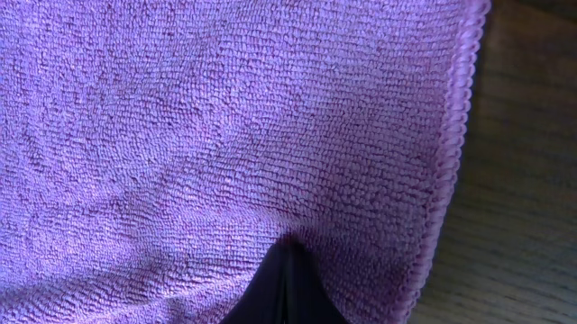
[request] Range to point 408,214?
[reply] 8.3 centimeters or so.
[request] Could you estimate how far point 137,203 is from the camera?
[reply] 10.2 centimeters.
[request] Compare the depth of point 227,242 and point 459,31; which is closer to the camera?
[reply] Point 459,31 is nearer.
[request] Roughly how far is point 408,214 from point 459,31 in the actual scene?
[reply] My estimate is 5.0 centimeters.
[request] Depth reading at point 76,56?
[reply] 10.2 centimeters from the camera.
